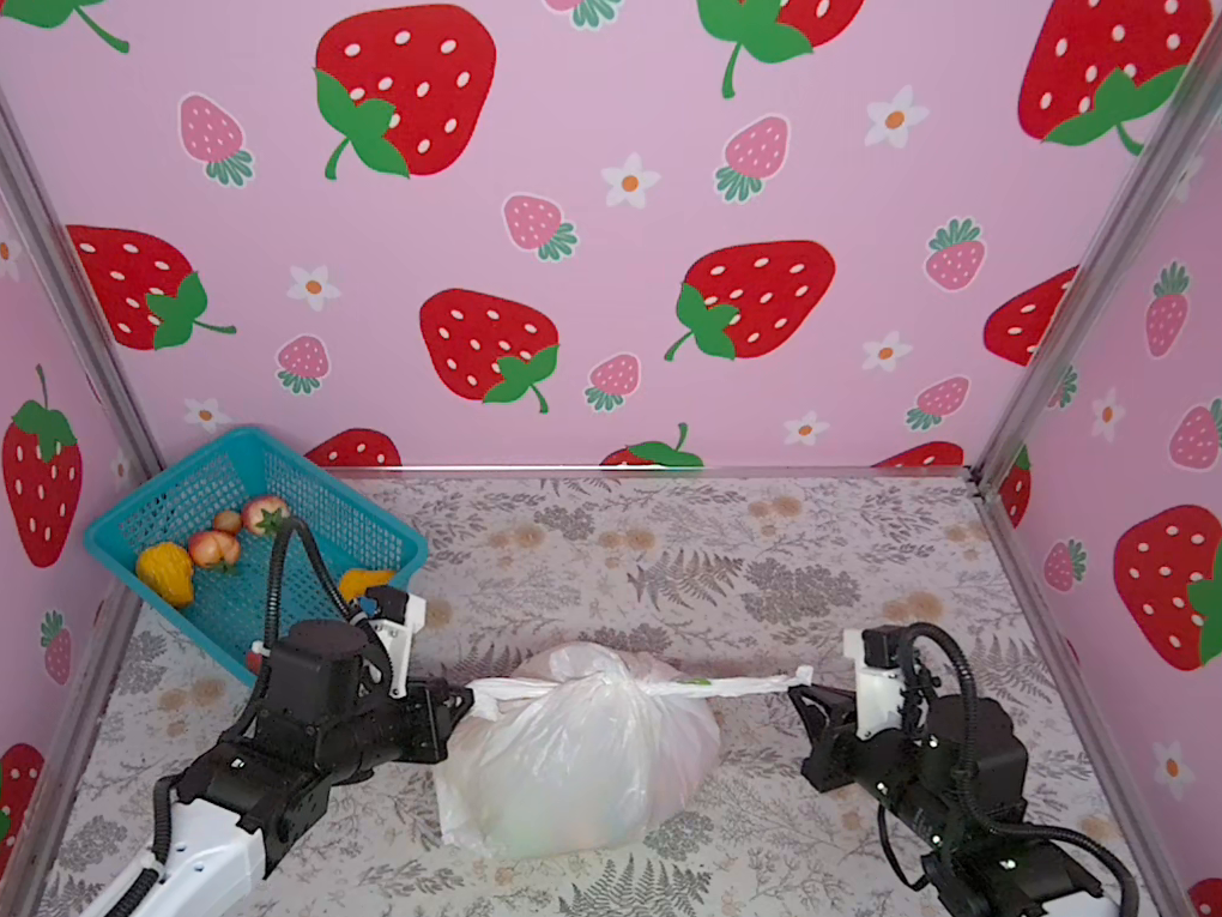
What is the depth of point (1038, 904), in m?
0.577
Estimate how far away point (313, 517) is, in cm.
112.7
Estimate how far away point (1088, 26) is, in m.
0.838
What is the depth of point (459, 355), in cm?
112.7
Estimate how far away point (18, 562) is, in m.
0.969
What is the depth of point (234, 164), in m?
0.941
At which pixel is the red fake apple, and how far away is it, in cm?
(223, 551), 109.7 cm
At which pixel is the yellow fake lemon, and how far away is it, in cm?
(168, 567), 106.7 cm
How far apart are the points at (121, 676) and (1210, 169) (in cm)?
130.8
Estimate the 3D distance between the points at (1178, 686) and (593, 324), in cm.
75.8
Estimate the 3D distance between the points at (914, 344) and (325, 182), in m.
0.752
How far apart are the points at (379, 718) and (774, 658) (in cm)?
54.6
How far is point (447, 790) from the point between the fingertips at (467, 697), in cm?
10.7
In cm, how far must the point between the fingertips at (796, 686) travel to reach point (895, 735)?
12.0
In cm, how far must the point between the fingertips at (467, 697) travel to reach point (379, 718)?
13.1
